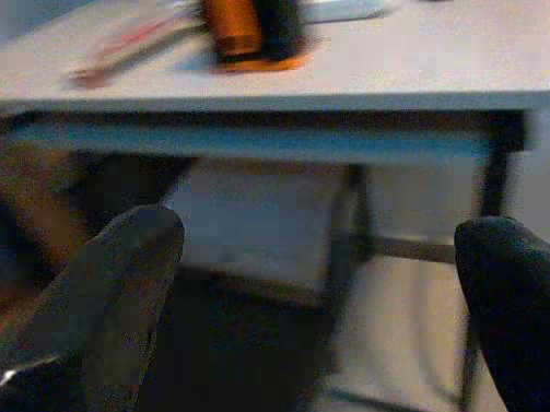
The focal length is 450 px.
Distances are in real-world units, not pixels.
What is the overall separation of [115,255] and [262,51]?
315mm

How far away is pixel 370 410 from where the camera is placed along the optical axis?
866 mm

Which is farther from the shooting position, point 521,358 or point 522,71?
point 522,71

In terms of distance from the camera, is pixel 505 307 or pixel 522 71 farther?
pixel 522 71

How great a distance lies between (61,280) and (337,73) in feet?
1.017

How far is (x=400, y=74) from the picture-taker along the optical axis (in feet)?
1.069

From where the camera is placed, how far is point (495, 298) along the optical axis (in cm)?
8.2

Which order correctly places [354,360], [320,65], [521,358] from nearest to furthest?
[521,358], [320,65], [354,360]

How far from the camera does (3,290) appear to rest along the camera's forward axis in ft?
2.996

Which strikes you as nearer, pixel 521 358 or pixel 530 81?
pixel 521 358

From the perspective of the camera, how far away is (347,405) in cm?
88.1

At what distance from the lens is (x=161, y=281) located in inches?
3.35

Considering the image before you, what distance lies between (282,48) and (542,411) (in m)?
0.329

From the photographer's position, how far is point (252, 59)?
36.7cm

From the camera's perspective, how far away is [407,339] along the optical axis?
895mm

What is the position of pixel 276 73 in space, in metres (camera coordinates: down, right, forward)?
(-0.110, 0.001, 0.368)

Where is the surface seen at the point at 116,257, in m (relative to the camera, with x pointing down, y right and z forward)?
(0.008, -0.026, 0.073)

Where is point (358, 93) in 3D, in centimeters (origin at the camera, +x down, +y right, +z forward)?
(-8.1, 6.0, 31.8)

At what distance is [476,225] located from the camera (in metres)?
0.095

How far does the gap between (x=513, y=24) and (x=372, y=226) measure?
69.3 cm

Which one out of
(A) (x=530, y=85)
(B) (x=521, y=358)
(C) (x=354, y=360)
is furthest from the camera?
(C) (x=354, y=360)

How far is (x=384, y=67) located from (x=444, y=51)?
4.9 centimetres
